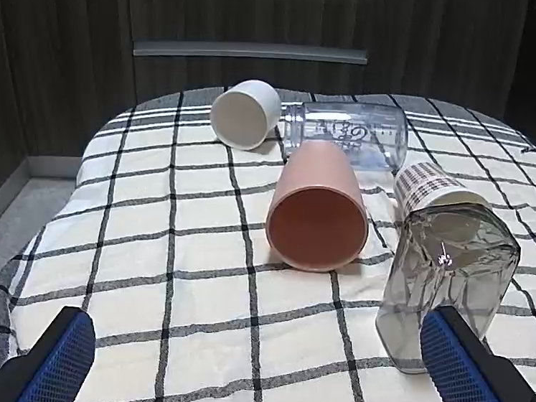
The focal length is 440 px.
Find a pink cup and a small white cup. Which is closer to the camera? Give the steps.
Pink cup: pixel (316, 217), depth ≈ 33.3 cm
Small white cup: pixel (248, 110), depth ≈ 46.7 cm
Compare the depths: 33.3 < 46.7
Closer to the camera: pink cup
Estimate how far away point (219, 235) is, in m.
0.36
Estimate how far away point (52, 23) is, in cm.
102.5
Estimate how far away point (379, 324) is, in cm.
27.5
